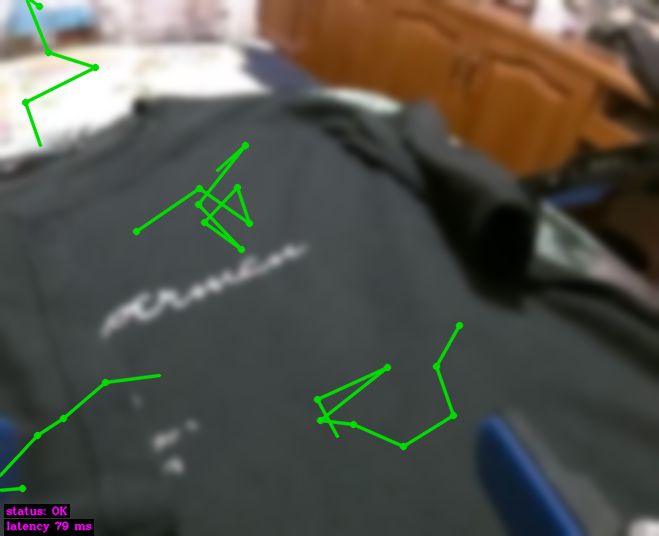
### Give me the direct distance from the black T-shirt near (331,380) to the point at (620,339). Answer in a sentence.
They're about 17.9 cm apart.

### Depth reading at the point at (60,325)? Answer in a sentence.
I'd estimate 21.8 cm.

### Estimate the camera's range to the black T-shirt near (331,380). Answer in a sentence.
It's about 23.2 cm away.

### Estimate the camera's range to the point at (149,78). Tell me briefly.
Maybe 120.7 cm.

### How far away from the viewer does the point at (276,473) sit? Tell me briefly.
19.2 cm.

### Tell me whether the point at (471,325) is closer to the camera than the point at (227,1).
Yes

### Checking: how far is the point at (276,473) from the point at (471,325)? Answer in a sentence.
It comes to 13.2 cm.

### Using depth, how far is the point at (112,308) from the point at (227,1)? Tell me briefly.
Roughly 222.4 cm.

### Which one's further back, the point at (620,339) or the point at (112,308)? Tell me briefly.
the point at (620,339)

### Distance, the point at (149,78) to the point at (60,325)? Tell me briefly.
114.0 cm

